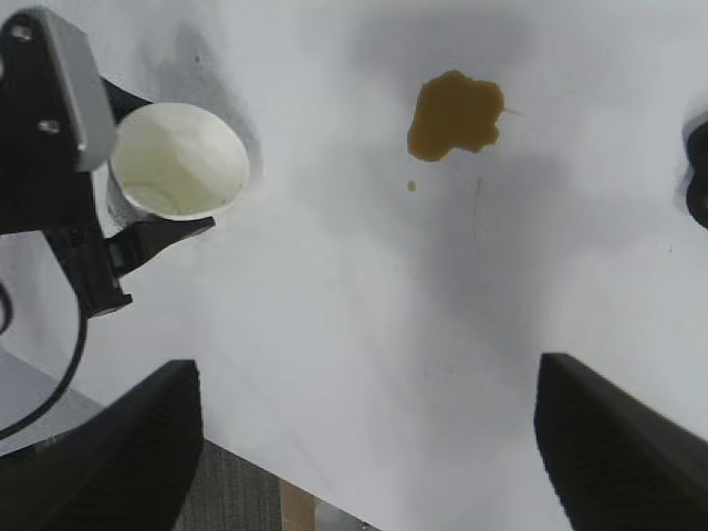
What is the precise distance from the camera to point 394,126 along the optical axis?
341 millimetres

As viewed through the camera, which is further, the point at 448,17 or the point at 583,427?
the point at 448,17

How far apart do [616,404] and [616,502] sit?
0.015 metres

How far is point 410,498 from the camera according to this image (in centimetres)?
37.4

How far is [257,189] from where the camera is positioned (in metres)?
0.409

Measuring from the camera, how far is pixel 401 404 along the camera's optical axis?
367 millimetres

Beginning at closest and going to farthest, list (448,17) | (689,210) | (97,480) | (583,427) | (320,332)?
(97,480), (583,427), (689,210), (448,17), (320,332)

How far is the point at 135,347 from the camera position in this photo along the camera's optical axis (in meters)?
0.520

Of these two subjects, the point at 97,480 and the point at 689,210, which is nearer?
the point at 97,480

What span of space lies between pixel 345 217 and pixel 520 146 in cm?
12.1

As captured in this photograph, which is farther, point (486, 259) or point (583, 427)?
point (486, 259)

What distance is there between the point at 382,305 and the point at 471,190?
9.5 centimetres

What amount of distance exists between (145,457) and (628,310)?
25.4cm

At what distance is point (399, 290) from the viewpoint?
1.164 ft

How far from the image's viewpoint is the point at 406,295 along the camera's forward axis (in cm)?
35.3

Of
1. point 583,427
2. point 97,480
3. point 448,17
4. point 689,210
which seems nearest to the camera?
point 97,480

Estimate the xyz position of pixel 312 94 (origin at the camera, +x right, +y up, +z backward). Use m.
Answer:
(-0.031, 0.107, -0.372)

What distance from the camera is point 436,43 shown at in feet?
1.048

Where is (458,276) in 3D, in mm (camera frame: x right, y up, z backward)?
(57, -11, -331)

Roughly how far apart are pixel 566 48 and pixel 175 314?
0.360 metres

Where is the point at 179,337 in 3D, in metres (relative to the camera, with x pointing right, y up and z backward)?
(-0.153, -0.068, -0.482)

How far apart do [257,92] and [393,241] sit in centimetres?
14.9

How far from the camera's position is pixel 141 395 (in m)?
0.101
